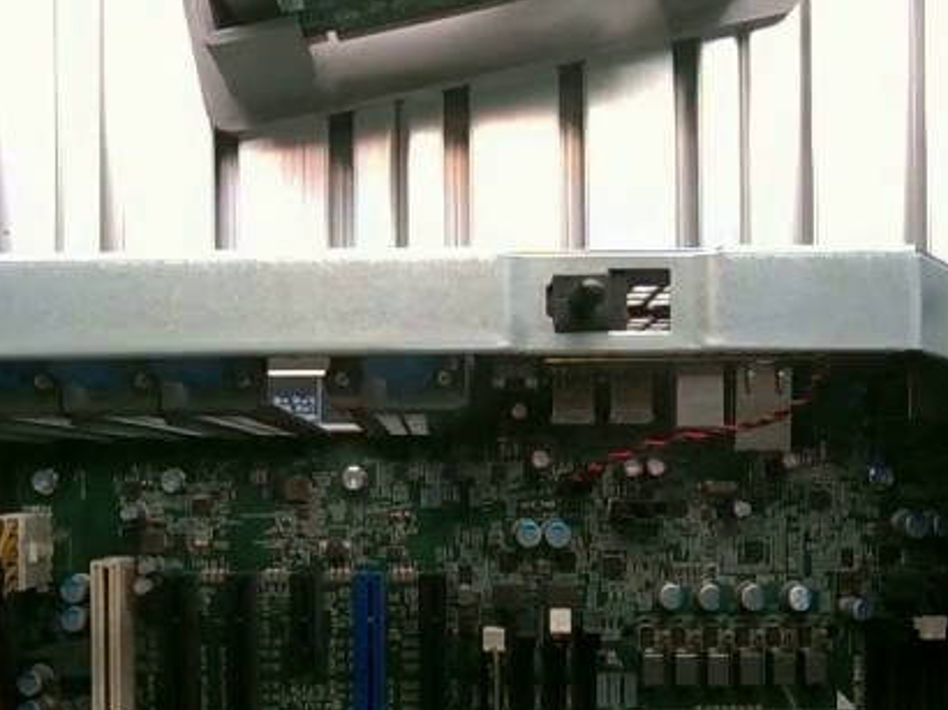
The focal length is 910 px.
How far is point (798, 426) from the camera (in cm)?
29.5
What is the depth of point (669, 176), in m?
0.309
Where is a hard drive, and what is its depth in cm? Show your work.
Location: (315, 19)
Endpoints: (190, 28), (747, 28)
Size in the image = 747 − 190 = 557 px
Physical size ≈ 18.6 cm
Distance = focal length × physical size ÷ size in the image = 910 × 18.6 ÷ 557 = 30.4 cm
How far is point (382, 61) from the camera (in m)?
0.304
